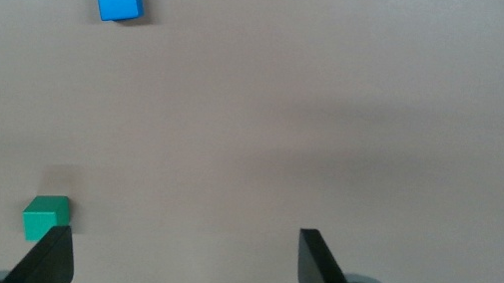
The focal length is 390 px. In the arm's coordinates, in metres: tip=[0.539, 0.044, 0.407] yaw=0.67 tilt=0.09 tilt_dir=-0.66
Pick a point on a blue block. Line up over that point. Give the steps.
Blue block: pixel (120, 2)
Where the gripper would land: (199, 84)
Gap right in the image ≈ -0.096 m
Gap up in the image ≈ 0.116 m
Image right, in the arm's axes = (cos(yaw), sin(yaw)) = (cos(0.67), sin(0.67)) = (0.784, 0.621)
Image up, in the arm's axes = (-sin(yaw), cos(yaw)) = (-0.621, 0.784)
Move = gap right · image right + gap up · image up = -0.096 · (0.784, 0.621) + 0.116 · (-0.621, 0.784) = (-0.147, 0.031) m
Goal = tip + move = (0.539, 0.044) + (-0.147, 0.031) = (0.392, 0.075) m
Distance to move = √((-0.147)² + 0.031²) = 0.150 m
Lined up to begin with (within 0.02 m)? 0.150 ≥ 0.02, so no
